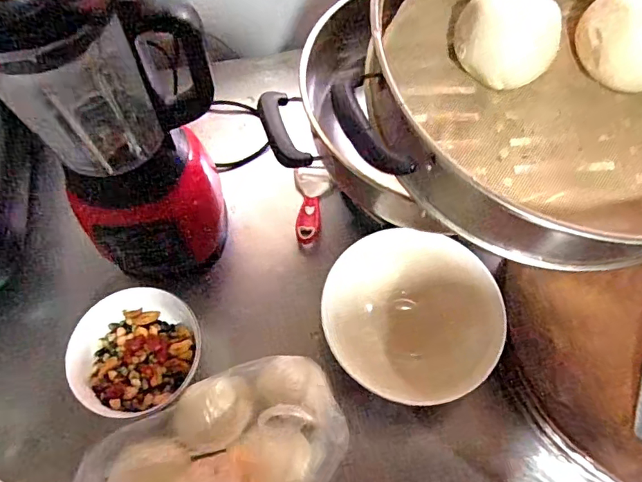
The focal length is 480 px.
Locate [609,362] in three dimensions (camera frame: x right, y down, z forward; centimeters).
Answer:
(33.9, 14.2, 56.6)

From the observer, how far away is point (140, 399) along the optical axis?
0.568m

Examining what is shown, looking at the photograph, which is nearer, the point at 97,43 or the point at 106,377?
the point at 97,43

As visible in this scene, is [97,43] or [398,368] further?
[398,368]

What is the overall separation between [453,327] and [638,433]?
0.735 feet

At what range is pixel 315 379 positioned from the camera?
535mm

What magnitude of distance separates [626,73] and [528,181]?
122 millimetres

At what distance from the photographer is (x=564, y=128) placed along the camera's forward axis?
0.440 metres

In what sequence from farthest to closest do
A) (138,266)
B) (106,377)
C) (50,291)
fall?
(50,291) > (138,266) > (106,377)

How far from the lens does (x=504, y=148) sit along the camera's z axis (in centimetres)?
42.2

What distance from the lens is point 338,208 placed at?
0.725 m

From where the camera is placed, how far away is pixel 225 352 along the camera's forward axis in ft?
2.399

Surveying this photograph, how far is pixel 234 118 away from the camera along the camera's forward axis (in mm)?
782

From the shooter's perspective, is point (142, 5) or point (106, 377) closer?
point (142, 5)

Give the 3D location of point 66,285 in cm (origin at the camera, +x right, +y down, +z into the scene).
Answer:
(-40.8, 7.2, 77.4)

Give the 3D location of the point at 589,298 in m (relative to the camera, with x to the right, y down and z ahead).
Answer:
(0.336, 0.072, 0.606)

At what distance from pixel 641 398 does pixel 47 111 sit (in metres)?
0.667

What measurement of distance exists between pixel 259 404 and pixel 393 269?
0.234 metres

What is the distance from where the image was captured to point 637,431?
53.6 centimetres

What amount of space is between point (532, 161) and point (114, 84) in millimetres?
367

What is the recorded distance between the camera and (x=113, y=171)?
490 mm

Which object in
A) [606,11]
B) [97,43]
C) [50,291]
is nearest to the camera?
[97,43]

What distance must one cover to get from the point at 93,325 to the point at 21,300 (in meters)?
0.187
